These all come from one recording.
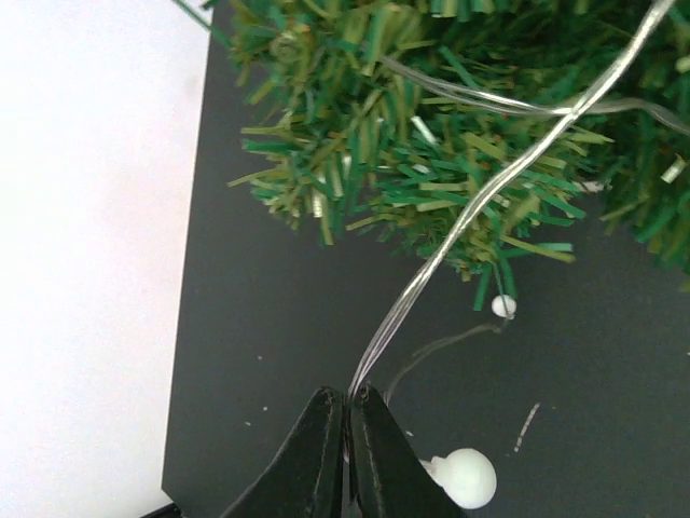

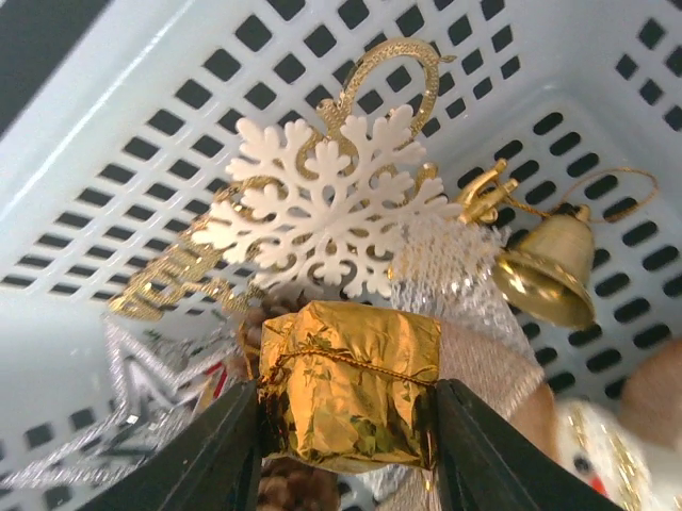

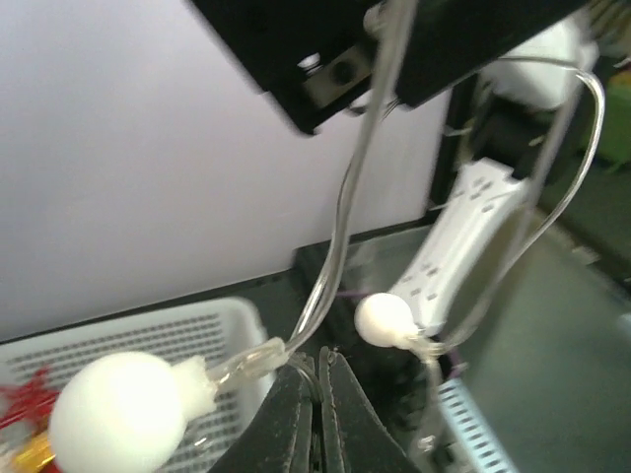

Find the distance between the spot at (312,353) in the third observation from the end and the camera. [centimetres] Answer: 44.4 centimetres
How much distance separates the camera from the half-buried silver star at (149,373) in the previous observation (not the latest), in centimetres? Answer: 15.6 centimetres
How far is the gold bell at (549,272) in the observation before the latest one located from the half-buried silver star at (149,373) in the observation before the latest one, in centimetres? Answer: 14.1 centimetres
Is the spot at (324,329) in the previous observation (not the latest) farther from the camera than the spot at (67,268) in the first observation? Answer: no
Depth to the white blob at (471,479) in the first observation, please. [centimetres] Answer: 32.2 centimetres
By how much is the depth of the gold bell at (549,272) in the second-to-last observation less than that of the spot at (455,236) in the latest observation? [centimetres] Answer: 29.3 centimetres
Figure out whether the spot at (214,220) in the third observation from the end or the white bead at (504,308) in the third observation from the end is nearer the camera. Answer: the white bead at (504,308) in the third observation from the end
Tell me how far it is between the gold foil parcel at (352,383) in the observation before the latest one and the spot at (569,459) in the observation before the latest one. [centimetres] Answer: 8.5 centimetres
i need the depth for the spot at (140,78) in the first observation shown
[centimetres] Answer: 51.4 centimetres
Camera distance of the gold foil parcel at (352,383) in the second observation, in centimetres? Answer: 8.8 centimetres
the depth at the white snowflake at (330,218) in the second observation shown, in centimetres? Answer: 13.6 centimetres
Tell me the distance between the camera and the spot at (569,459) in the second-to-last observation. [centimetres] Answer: 12.6 centimetres
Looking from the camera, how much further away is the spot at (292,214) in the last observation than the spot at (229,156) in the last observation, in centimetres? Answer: 11.2 centimetres
